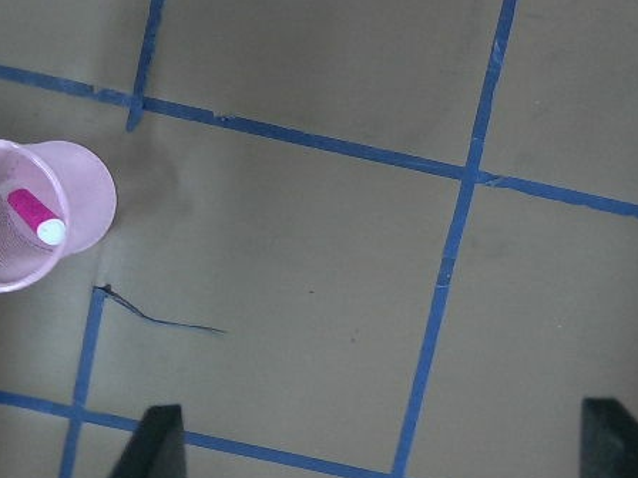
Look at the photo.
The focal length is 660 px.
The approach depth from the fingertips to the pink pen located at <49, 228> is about 21.0 centimetres.
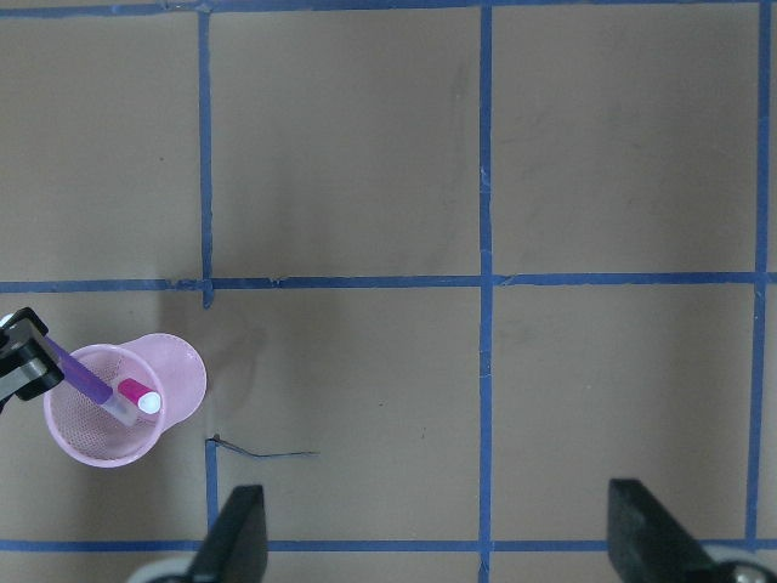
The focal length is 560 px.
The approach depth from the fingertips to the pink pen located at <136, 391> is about 25.1 centimetres.
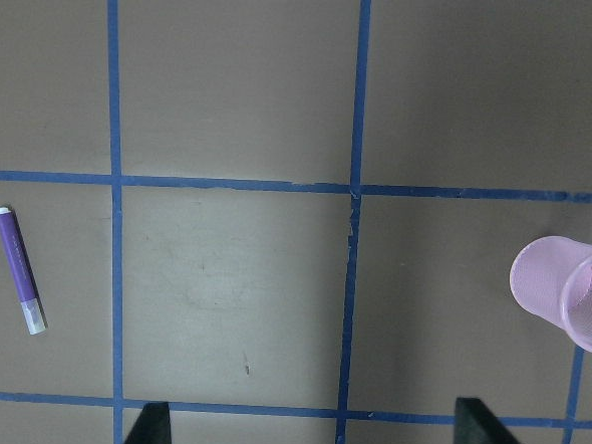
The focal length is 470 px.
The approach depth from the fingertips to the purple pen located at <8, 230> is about 31.5 centimetres.
